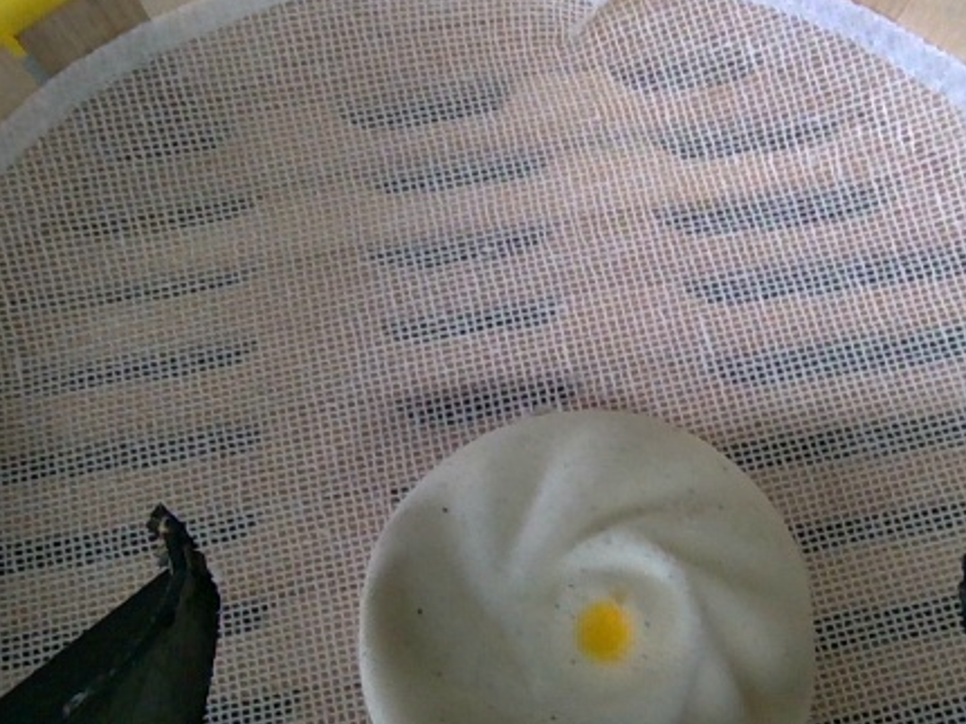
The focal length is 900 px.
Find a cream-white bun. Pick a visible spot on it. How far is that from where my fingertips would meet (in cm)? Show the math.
Where the fingertips would meet: pixel (578, 582), depth ≈ 10.2 cm
Cream-white bun: pixel (587, 644), depth ≈ 9.2 cm
Forward = object depth - fingertip depth = 9.2 - 10.2 = -1.0 cm
Right of the fingertips ≈ 0.0 cm
Down from the fingertips ≈ 0.4 cm
Total distance = √(forward² + right² + down²) = √((-1.0)² + 0.0² + 0.4²) = 1.1 cm
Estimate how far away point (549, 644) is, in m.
0.093
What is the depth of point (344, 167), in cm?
14.8
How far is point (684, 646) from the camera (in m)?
0.092
